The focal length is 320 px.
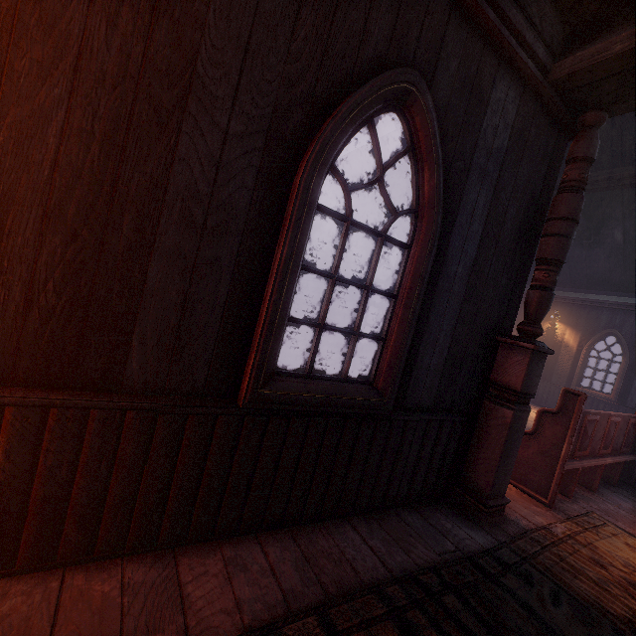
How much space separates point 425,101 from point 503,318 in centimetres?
208

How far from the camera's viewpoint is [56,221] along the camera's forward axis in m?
1.32

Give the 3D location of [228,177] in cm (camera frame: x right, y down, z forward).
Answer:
(-46, -72, 163)

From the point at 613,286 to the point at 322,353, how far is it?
34.8ft

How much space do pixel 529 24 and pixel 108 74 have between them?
3001mm

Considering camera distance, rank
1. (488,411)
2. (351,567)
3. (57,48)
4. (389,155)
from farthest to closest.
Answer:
(389,155) > (488,411) > (351,567) > (57,48)

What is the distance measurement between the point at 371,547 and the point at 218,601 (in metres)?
1.09

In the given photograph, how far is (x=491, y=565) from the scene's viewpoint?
2.30m

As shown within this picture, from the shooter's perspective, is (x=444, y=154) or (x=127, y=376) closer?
(x=127, y=376)

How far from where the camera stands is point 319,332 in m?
2.08

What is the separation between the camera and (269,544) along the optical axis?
78.7 inches

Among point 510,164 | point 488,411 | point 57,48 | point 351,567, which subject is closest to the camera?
point 57,48

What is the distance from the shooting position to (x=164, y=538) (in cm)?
176

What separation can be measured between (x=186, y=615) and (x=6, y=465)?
104 cm

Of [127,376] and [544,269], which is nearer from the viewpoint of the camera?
[127,376]

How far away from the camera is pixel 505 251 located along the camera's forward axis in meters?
2.94

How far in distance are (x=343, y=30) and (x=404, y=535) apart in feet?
11.1

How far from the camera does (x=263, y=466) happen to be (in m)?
2.00

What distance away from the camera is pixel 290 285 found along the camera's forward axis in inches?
72.4

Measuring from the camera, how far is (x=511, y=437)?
2.84 meters

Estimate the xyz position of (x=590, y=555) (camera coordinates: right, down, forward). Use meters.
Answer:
(2.36, 2.05, 2.75)

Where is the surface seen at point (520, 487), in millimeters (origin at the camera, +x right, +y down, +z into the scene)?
(2379, 1993, 3740)

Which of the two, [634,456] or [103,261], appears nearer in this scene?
[103,261]
